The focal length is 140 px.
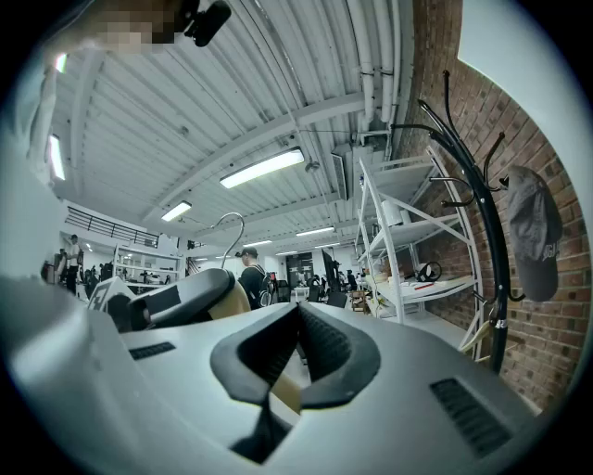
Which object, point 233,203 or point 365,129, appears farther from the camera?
point 233,203

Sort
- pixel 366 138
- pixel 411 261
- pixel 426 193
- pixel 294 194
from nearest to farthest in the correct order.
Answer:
pixel 426 193
pixel 366 138
pixel 411 261
pixel 294 194

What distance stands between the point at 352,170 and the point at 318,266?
3148mm

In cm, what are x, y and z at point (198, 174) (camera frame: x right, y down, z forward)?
(-149.0, -90.0, 176.1)

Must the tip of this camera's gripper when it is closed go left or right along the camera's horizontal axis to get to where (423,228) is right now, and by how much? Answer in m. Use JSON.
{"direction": "right", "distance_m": 0.941}

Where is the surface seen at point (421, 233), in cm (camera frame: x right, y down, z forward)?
(107.7, -1.2, 99.6)

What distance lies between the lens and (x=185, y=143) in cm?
138.3

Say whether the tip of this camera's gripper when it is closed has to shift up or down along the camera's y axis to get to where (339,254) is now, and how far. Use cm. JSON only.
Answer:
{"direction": "down", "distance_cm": 60.6}

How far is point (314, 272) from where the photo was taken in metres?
4.37

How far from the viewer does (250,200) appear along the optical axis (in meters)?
3.05

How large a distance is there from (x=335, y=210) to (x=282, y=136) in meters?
2.56

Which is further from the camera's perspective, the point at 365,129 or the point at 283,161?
the point at 283,161

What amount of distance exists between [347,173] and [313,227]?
8.058ft

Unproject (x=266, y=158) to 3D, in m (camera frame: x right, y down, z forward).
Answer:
(-0.375, -0.912, 1.531)

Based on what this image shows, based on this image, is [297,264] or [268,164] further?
[297,264]

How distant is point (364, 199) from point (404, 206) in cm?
48.9

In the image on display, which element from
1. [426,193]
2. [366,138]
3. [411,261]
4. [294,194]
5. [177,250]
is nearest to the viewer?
[426,193]

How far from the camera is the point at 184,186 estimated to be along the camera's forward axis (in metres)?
1.91

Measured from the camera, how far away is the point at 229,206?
10.378 ft

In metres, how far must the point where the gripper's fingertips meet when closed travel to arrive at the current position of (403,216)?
1.49

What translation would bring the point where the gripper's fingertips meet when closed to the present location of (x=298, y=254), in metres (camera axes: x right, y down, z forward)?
(0.039, 0.615, 4.557)

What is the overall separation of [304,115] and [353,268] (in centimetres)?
421.8

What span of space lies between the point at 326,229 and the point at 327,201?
120.3 centimetres

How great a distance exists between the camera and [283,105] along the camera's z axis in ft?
3.93

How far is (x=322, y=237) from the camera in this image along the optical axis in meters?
4.33

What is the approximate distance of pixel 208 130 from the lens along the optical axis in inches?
51.96

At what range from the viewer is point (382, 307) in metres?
1.76
